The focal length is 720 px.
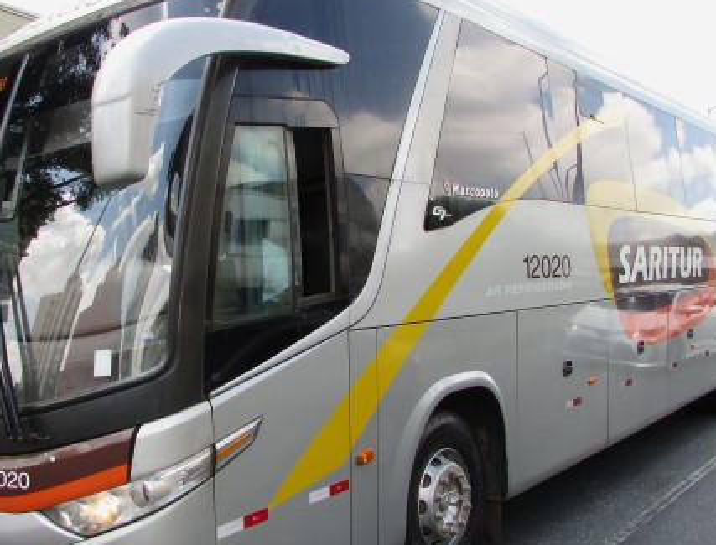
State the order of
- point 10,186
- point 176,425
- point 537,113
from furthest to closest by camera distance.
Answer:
point 537,113 > point 10,186 > point 176,425

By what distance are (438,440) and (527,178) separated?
1.98m

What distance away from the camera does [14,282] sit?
291 cm

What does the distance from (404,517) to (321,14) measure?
2.56 metres

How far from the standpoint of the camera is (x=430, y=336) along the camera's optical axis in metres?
4.00

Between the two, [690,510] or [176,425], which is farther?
[690,510]

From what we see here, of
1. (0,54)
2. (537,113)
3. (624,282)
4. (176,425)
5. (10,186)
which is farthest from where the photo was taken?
(624,282)

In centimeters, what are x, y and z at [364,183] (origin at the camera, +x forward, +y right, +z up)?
(366, 3, 44)

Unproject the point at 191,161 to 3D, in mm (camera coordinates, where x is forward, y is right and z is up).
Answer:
(2848, -660, 438)

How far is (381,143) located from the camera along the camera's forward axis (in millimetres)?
3804

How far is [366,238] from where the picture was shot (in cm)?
362

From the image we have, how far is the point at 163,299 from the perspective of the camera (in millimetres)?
2734

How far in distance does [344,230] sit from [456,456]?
5.37 feet

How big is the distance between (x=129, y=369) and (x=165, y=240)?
520 mm

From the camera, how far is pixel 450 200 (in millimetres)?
4270

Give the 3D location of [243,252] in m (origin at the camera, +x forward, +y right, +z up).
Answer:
(3.04, -0.49, 0.09)

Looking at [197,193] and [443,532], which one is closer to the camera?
[197,193]

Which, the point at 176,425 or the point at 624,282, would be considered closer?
the point at 176,425

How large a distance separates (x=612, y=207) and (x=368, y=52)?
3307 mm

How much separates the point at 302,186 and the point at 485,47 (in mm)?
2031

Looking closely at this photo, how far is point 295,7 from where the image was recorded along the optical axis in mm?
3387

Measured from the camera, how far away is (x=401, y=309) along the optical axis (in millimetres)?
3809

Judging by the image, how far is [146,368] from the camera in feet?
8.74
